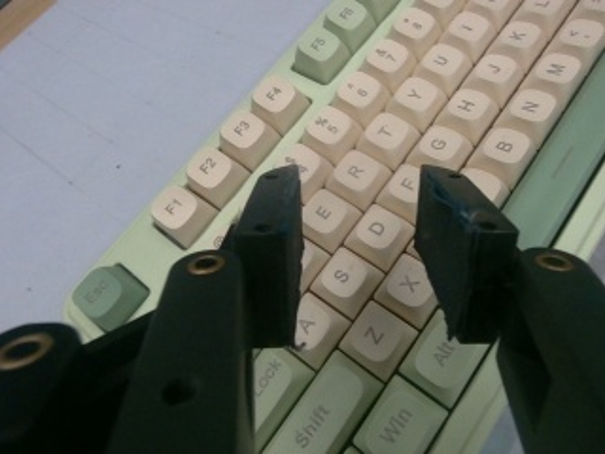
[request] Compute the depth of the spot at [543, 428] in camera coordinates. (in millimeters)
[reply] approx. 61 mm
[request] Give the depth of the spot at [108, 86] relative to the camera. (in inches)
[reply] approx. 10.1 in
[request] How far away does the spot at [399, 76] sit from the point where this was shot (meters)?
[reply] approx. 0.155 m
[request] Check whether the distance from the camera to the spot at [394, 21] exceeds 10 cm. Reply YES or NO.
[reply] YES
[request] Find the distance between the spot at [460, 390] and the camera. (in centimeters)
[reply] approx. 11.1 cm
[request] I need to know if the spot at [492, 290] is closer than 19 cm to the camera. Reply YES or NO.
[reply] YES
